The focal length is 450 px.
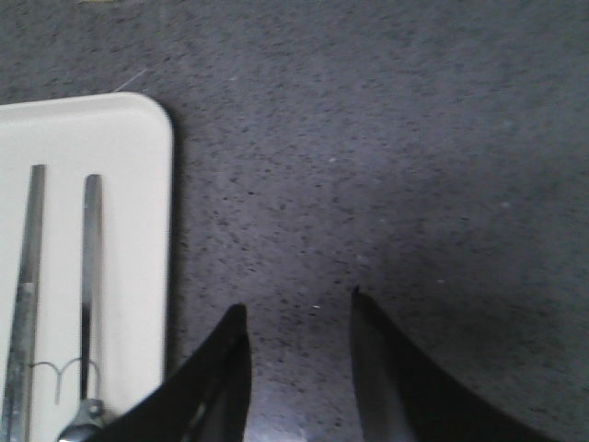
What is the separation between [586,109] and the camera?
27.7 cm

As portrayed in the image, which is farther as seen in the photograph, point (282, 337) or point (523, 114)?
point (523, 114)

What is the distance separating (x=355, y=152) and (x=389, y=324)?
193 millimetres

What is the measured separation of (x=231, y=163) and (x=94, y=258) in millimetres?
99

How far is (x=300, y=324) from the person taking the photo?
0.832 feet

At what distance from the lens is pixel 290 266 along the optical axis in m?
0.263

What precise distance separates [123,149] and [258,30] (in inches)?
4.71

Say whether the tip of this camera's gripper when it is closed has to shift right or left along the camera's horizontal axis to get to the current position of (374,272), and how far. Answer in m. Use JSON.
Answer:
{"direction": "right", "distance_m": 0.044}

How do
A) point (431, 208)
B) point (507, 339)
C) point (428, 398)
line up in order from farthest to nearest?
point (431, 208)
point (507, 339)
point (428, 398)

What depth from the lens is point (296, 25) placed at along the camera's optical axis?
1.010 feet

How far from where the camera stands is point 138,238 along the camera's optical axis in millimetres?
273

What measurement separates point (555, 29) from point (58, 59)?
0.329m

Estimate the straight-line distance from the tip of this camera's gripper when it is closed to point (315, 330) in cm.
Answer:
14.0

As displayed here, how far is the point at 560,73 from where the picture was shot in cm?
28.4

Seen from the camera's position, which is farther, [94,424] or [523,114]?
[523,114]

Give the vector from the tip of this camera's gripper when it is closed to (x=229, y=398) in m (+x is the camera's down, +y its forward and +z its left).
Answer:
(0.002, -0.034, 0.014)

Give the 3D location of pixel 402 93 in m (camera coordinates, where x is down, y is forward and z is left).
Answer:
(-0.074, 0.288, -0.070)

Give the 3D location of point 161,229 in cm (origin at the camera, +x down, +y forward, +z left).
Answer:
(1.1, 26.9, 7.7)

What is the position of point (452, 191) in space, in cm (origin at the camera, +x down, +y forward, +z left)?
(-1.1, 26.8, -9.5)

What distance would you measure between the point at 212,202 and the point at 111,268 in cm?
7.0

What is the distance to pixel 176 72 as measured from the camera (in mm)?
304

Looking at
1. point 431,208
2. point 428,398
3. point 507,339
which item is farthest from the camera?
point 431,208

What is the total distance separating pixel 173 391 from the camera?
7.5 centimetres

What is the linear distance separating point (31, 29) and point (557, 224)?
0.364m

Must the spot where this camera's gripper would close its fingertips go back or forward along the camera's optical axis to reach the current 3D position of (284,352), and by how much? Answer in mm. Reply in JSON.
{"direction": "forward", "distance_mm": 134}

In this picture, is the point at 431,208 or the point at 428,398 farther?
the point at 431,208

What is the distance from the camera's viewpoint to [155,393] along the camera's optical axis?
0.250ft
